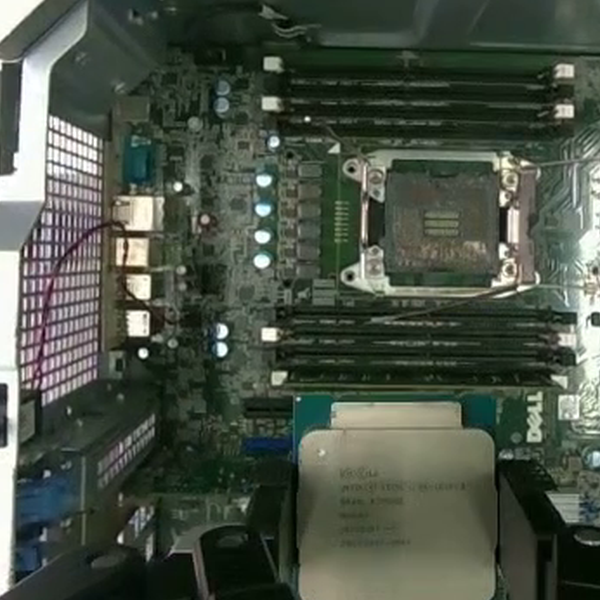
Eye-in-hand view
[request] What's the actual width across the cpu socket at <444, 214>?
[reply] 0.085 metres
